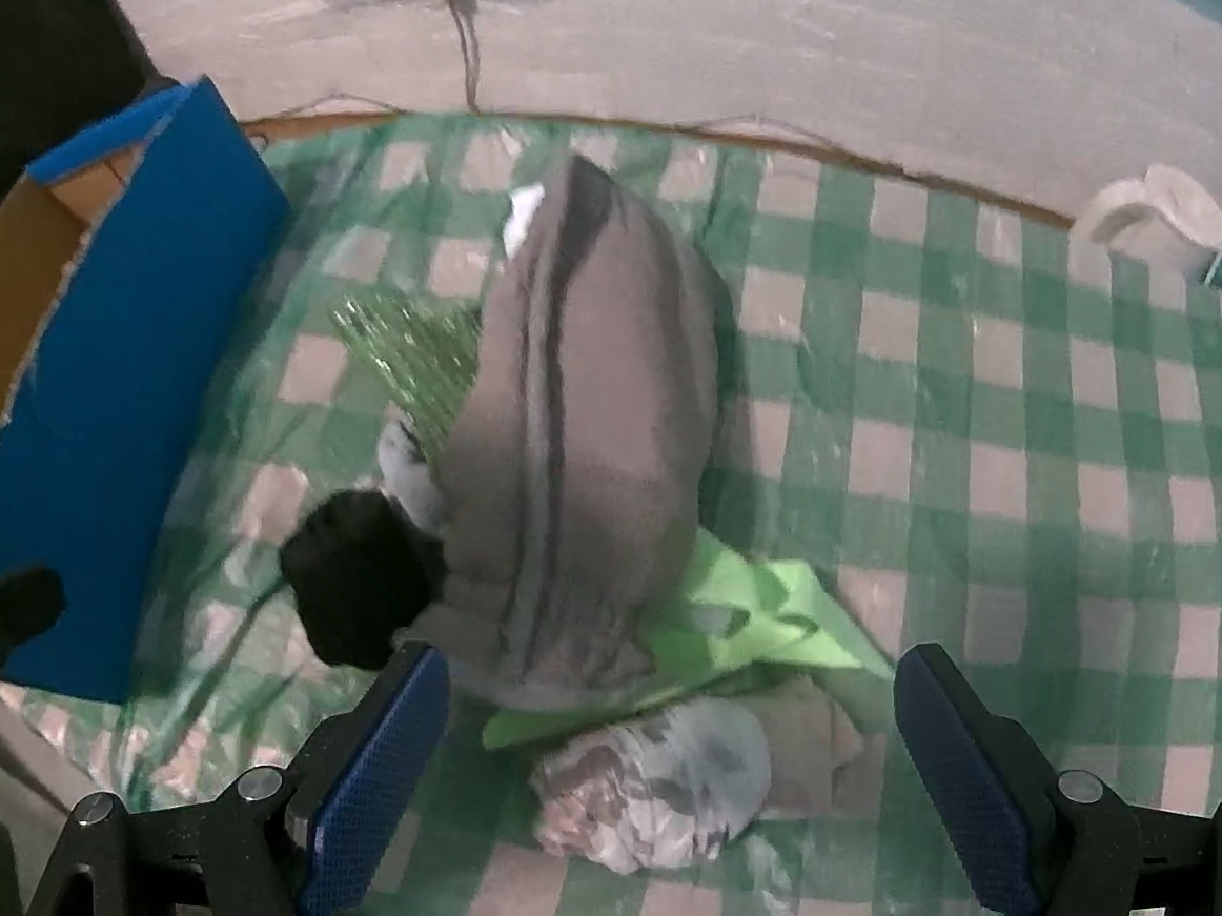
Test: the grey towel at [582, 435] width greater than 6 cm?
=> Yes
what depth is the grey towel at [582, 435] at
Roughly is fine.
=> About 20 cm.
